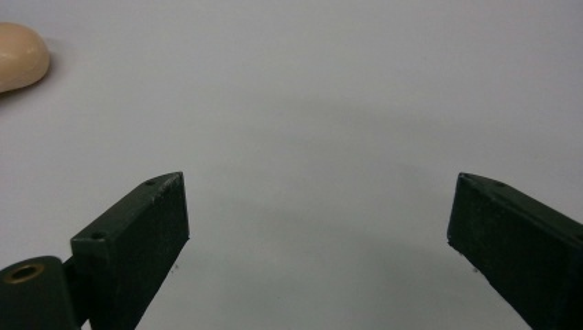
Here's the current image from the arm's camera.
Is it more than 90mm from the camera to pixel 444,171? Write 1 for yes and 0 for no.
1
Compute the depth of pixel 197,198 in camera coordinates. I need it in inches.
5.5in.
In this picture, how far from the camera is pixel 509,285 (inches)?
2.7in.
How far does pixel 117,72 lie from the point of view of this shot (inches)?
7.4in.
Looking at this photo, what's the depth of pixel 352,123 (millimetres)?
159mm.
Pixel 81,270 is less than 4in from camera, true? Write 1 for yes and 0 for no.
1
